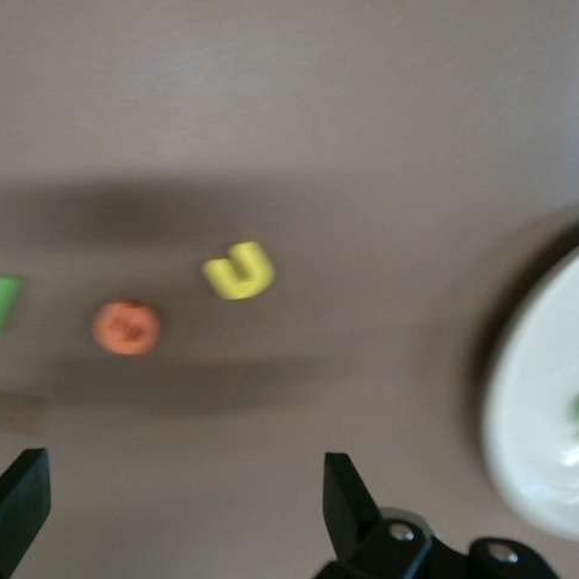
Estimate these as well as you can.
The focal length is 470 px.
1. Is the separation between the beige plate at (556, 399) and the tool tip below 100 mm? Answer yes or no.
No.
